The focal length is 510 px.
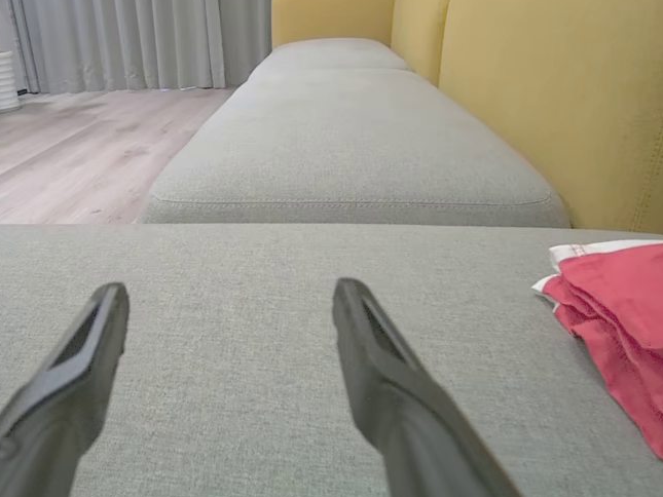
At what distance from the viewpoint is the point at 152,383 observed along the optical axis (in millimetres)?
255

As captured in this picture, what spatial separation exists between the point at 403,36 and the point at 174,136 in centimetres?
107.6

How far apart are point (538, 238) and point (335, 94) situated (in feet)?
2.416

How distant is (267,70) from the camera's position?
1.717m

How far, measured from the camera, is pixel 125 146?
7.089ft

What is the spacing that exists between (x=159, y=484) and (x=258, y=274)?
0.180m

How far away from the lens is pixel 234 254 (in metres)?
0.400

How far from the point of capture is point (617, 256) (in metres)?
0.342

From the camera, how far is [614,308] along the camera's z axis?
11.38 inches

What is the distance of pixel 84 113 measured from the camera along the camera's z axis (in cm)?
282.7

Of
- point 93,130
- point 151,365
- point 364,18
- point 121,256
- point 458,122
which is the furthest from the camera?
point 364,18

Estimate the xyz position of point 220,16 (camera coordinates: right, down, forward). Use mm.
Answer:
(-753, -1588, 3405)

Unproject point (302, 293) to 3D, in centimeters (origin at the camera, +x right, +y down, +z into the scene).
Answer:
(-2.0, 3.0, 34.5)

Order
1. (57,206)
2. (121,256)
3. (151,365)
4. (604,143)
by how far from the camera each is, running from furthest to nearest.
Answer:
1. (57,206)
2. (604,143)
3. (121,256)
4. (151,365)

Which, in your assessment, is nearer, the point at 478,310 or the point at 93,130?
the point at 478,310

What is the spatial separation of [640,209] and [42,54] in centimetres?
399.9

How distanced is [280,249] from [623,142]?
436mm

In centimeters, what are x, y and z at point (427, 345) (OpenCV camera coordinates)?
(5.2, 5.5, 30.3)

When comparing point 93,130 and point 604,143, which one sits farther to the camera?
point 93,130

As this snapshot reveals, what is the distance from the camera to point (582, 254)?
356mm

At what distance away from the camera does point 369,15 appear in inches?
104.52

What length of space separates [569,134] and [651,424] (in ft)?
1.829

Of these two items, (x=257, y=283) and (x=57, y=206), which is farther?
(x=57, y=206)
